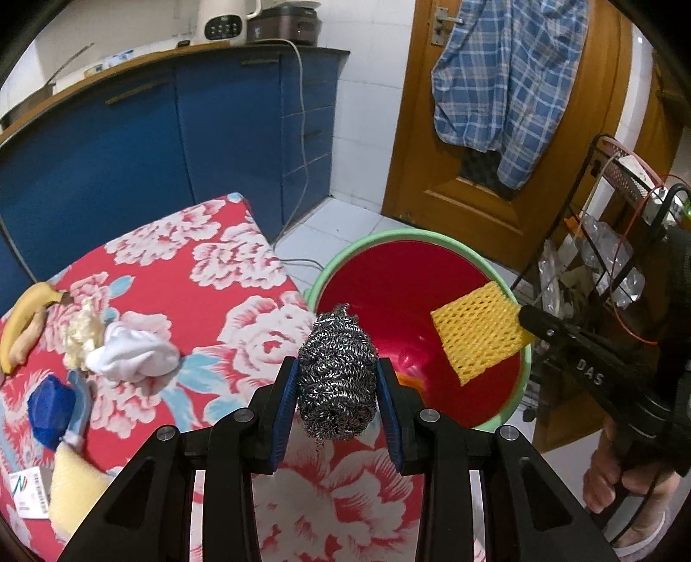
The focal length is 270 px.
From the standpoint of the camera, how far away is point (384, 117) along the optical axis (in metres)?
0.951

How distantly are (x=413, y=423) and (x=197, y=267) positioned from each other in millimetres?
251

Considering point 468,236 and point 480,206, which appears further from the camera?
point 468,236

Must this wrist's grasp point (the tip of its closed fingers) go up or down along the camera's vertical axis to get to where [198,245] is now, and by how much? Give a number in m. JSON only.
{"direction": "up", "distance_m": 0.091}

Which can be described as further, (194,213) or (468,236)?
(468,236)

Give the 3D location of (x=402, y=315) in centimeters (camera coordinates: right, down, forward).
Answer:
(10.1, 3.1, 42.1)

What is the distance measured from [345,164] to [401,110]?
0.412 m

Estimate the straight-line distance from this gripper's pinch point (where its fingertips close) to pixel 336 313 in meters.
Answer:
0.027

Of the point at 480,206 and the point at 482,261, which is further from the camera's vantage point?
the point at 480,206

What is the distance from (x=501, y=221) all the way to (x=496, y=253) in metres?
0.170

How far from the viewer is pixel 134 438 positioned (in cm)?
13.3

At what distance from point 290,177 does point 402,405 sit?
3.457ft

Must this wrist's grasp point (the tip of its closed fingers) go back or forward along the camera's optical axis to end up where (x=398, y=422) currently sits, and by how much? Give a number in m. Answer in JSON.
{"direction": "back", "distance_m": 0.055}

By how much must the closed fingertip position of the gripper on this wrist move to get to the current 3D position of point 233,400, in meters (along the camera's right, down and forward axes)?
(-0.074, 0.039, 0.036)

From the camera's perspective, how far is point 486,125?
69.9cm

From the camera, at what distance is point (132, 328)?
0.632 feet

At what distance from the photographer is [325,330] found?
129mm

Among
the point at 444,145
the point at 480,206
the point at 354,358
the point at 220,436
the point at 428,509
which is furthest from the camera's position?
the point at 480,206

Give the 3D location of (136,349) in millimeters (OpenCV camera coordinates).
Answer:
(-132, 35, 133)

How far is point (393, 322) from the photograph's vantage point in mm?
439

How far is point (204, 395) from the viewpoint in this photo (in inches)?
6.54

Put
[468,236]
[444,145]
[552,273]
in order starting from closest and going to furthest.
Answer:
[552,273], [444,145], [468,236]

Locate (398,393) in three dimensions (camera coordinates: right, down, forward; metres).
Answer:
(0.021, 0.035, 0.089)

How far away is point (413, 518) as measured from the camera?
0.122 metres

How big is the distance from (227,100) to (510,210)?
1.125 metres

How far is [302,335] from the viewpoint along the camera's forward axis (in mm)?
207

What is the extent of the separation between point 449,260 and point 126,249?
16.59 inches
